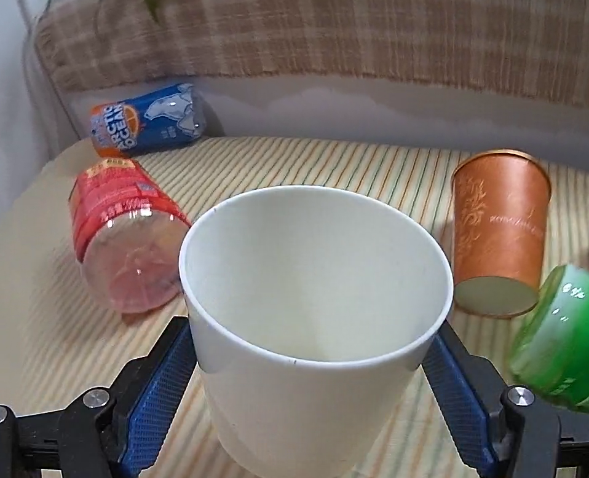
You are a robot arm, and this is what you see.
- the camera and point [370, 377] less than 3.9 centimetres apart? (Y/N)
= N
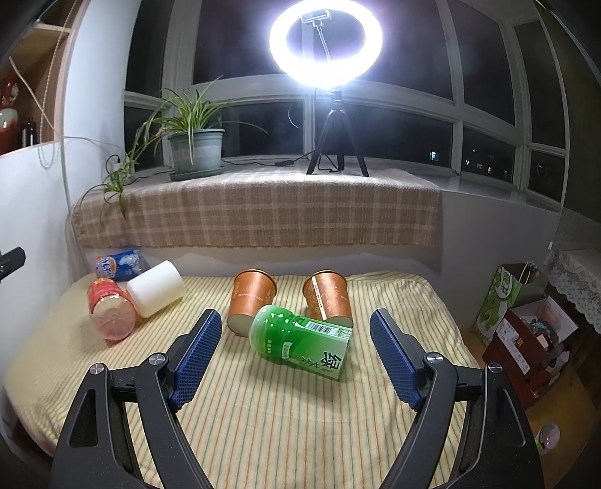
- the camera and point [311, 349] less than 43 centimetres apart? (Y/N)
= Y
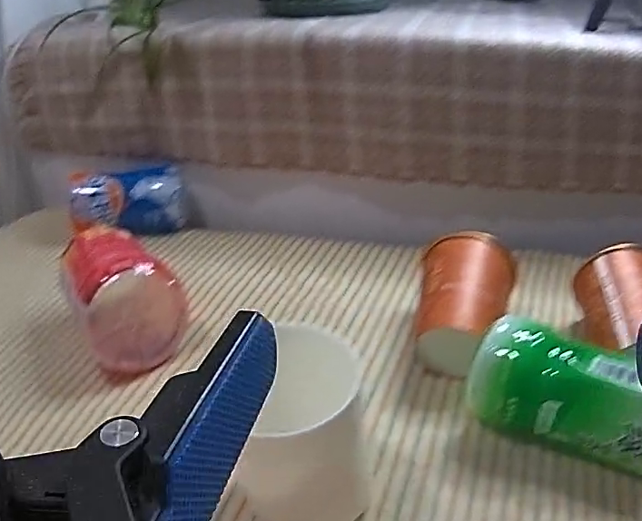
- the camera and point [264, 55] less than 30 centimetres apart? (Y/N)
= N
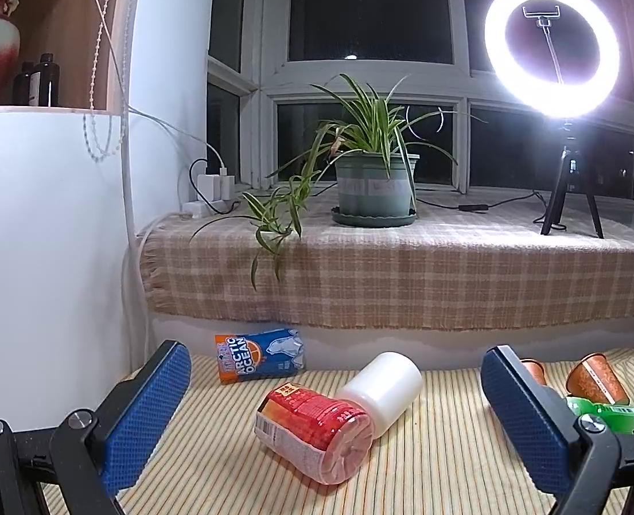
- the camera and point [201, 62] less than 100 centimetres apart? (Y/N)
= Y
